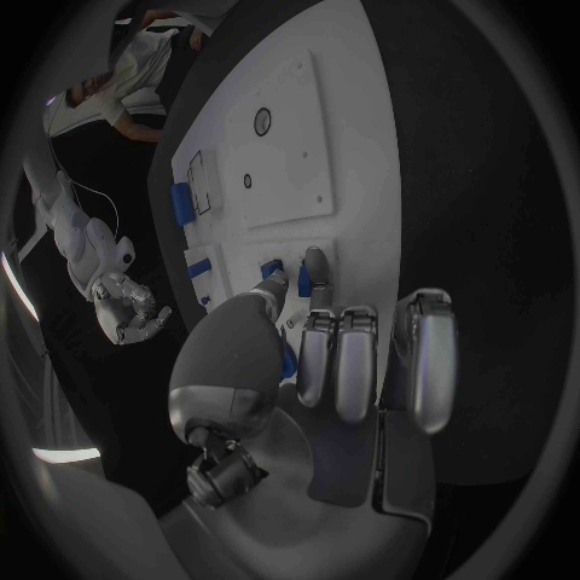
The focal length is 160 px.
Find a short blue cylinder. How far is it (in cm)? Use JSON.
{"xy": [180, 192], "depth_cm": 21.7}
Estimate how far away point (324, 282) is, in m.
0.129
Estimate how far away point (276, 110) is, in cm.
10.3
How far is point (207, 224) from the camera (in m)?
0.233
